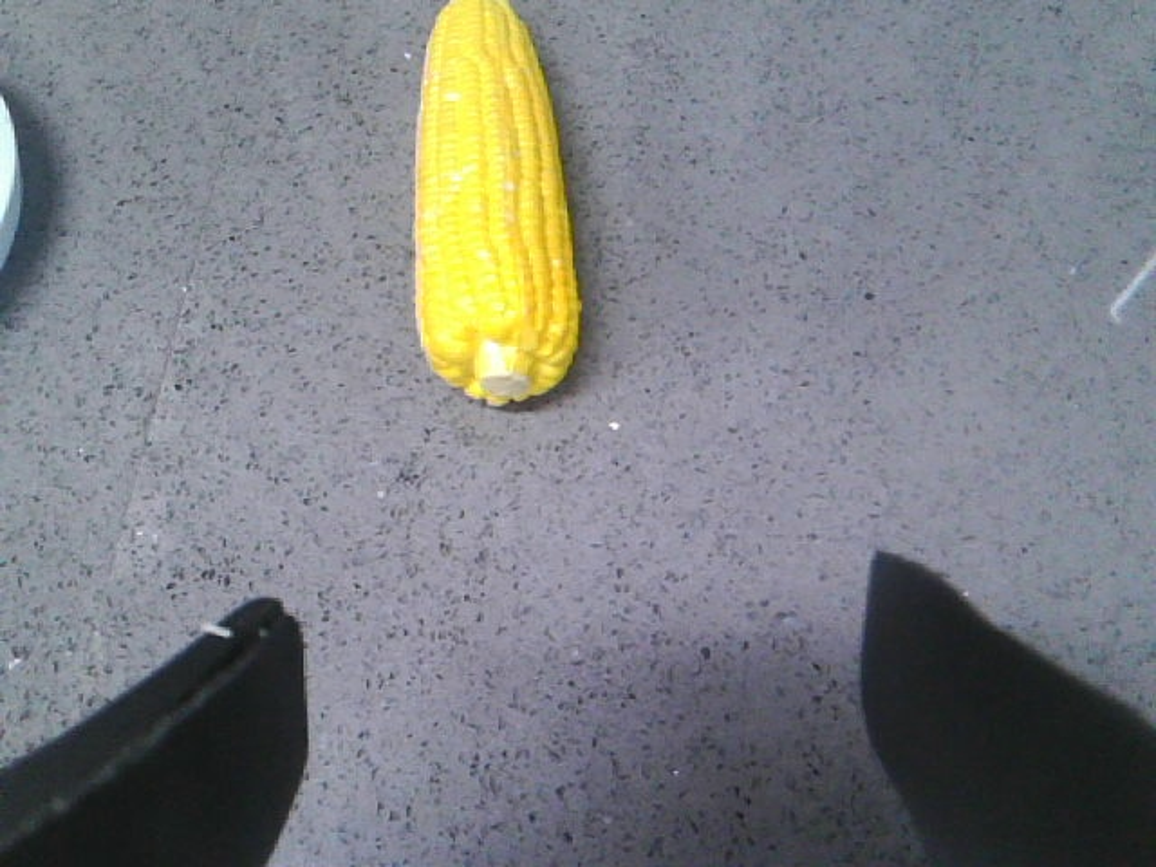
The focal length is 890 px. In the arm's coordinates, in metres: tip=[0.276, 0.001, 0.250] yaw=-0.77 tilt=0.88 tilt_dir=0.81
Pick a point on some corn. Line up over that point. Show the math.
Corn: pixel (499, 307)
Spot straight below the gripper: (602, 794)
Gap right in the image ~ -0.026 m
Gap up in the image ~ 0.123 m
Image right, in the arm's axes = (cos(yaw), sin(yaw)) = (cos(-0.77), sin(-0.77)) = (0.718, -0.696)
Image up, in the arm's axes = (-sin(yaw), cos(yaw)) = (0.696, 0.718)
Move = gap right * image right + gap up * image up = -0.026 * (0.718, -0.696) + 0.123 * (0.696, 0.718) = (0.067, 0.106) m
Target = tip + move = (0.276, 0.001) + (0.067, 0.106) = (0.343, 0.107) m
Distance to move = sqrt(0.067**2 + 0.106**2) = 0.125 m
Lined up already (within 0.02 m)? 0.125 >= 0.02, so no
